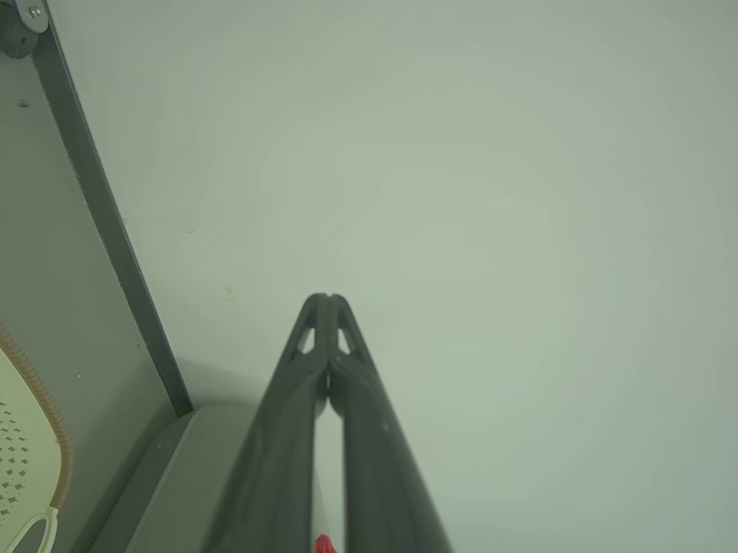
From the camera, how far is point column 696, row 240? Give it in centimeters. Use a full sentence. Point column 696, row 240 appears at a camera distance of 61.9 cm.
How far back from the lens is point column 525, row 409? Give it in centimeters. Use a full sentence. The camera sees point column 525, row 409 at a depth of 79.3 cm.
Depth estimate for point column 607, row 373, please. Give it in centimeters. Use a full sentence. The camera sees point column 607, row 373 at a depth of 74.0 cm.
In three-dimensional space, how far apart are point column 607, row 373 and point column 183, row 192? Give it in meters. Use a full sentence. In the real scene, point column 607, row 373 and point column 183, row 192 are separated by 0.842 m, point to point.
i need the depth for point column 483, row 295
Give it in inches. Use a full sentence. Point column 483, row 295 lies at roughly 26.7 in from the camera.
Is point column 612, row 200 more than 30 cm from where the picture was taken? Yes.
